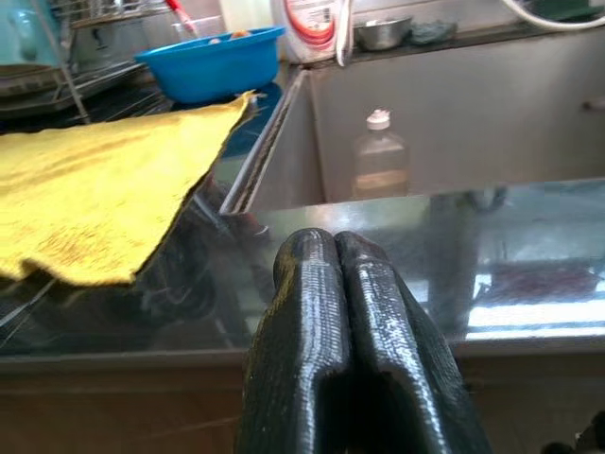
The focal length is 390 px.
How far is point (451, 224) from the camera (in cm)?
15.0
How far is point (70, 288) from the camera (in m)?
0.156
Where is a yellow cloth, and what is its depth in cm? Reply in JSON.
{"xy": [93, 194], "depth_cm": 23.5}
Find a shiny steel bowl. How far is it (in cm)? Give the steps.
Pixel: (374, 35)
Edges: (355, 37), (408, 32)
Span in the image = √((408 - 355)² + (37 - 32)²) = 53 px
Actual span ≈ 7.6 cm
Depth = focal length · actual span / span in the image = 390 · 7.6 / 53 = 55.9 cm
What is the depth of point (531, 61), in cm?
52.6
